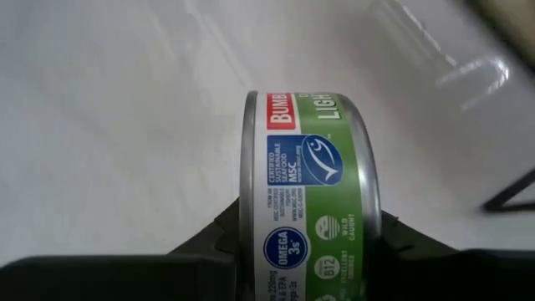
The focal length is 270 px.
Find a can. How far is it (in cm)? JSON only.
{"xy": [311, 208], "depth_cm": 6.8}
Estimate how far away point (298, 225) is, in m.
0.07
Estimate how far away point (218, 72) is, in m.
0.32
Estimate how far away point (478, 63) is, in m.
0.37
